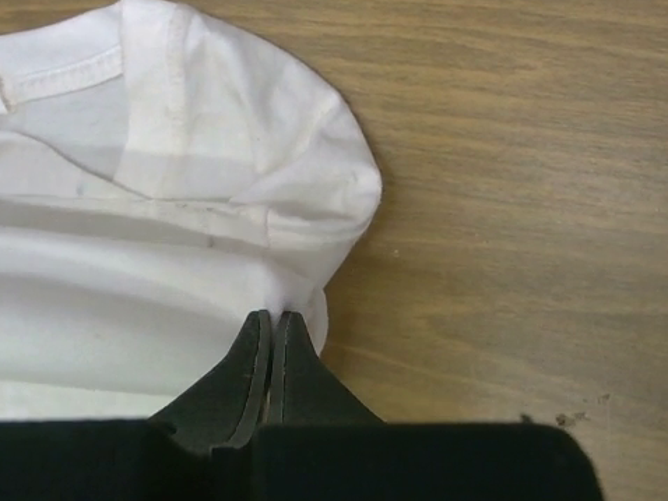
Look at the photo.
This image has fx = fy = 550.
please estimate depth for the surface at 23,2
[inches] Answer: 8.6
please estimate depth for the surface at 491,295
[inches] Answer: 8.2
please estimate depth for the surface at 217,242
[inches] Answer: 8.0
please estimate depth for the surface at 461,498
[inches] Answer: 1.3
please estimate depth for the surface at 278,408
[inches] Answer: 3.3
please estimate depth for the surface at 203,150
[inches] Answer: 8.3
